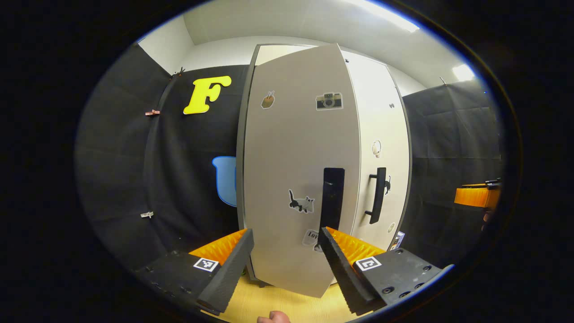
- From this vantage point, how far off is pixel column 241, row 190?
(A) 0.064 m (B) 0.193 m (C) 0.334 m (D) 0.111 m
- (C)
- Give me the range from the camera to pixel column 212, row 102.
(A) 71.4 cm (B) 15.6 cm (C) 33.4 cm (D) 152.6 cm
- (A)
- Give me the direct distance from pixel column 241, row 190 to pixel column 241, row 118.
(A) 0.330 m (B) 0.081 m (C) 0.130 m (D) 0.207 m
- (D)
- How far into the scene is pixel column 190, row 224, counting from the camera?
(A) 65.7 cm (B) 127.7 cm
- (A)
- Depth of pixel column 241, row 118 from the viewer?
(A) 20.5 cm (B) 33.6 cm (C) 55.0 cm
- (B)
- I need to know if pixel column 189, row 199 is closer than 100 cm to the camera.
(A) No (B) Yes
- (B)
